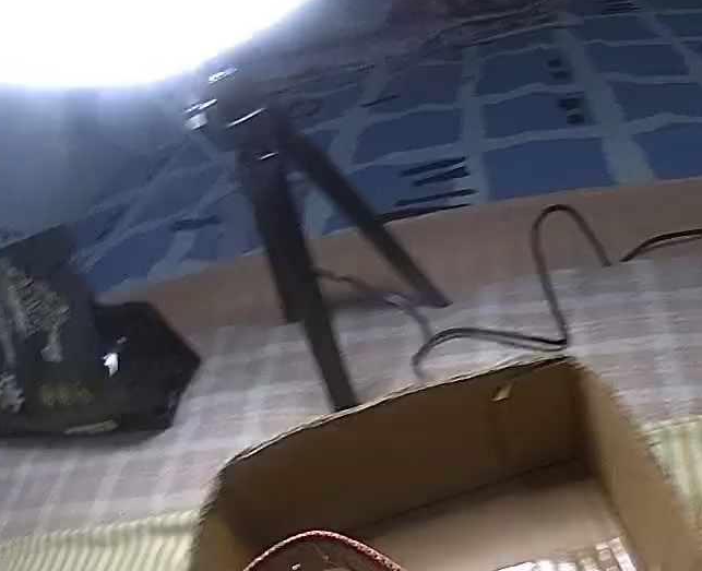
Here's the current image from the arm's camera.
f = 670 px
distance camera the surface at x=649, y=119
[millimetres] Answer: 629 millimetres.
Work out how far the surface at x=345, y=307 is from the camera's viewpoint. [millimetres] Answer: 462 millimetres.
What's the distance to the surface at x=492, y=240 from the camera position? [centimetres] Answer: 47.4 centimetres.
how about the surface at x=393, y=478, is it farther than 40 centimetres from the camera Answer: No.
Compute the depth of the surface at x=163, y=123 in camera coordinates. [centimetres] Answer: 122.3 centimetres.
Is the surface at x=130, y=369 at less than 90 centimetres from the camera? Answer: Yes.
